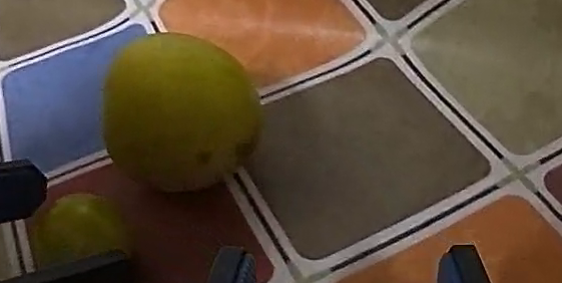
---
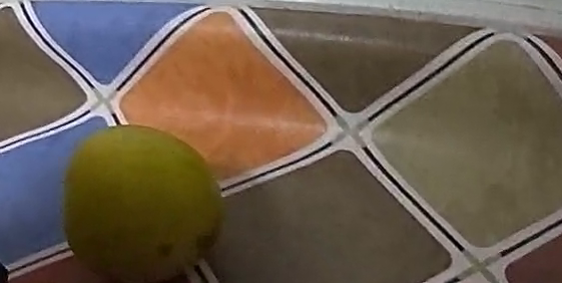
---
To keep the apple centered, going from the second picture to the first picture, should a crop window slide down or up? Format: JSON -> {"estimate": "up"}
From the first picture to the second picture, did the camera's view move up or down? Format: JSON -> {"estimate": "up"}
